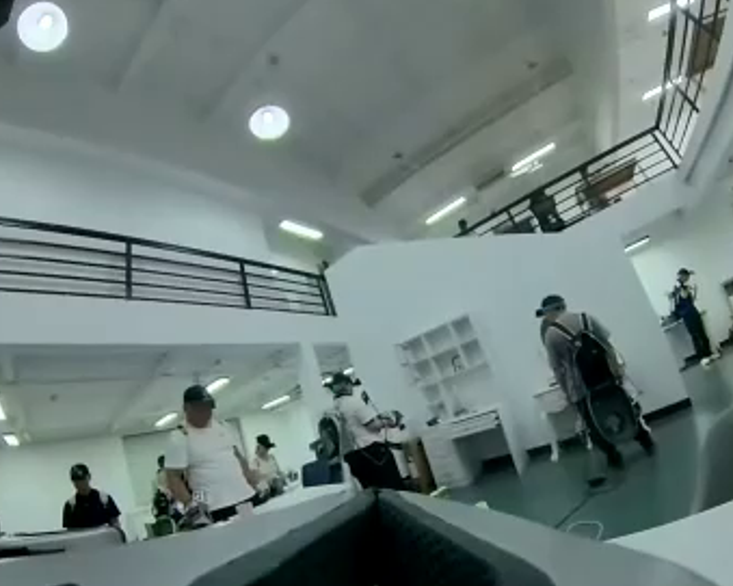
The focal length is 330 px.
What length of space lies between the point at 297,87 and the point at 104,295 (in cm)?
417.7

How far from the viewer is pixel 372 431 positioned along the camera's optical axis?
2389mm

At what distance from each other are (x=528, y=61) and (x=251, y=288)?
256.50 inches

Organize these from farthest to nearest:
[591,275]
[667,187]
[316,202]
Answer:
[316,202], [667,187], [591,275]

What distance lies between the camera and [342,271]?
527.0cm

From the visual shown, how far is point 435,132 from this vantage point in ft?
21.72

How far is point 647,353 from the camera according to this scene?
2.72 metres

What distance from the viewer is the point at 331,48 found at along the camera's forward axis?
4.47 metres

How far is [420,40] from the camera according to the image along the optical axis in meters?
4.65

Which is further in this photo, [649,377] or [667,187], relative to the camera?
[667,187]

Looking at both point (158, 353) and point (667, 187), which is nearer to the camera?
point (158, 353)

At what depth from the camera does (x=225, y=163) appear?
503.5cm

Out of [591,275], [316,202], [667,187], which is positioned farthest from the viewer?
[316,202]

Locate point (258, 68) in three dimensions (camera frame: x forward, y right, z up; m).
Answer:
(4.392, -1.625, 3.405)

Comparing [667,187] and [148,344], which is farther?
[667,187]

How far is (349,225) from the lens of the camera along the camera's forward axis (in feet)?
23.20

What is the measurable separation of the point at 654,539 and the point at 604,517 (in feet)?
5.78

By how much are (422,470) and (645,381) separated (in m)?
2.70

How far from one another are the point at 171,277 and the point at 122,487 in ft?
16.86

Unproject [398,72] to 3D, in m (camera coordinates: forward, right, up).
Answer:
(5.140, 0.518, 3.809)

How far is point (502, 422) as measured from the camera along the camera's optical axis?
3.04 metres

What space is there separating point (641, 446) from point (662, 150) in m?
4.73

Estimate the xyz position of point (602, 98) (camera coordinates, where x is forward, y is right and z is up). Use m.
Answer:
(5.343, 4.705, 4.131)
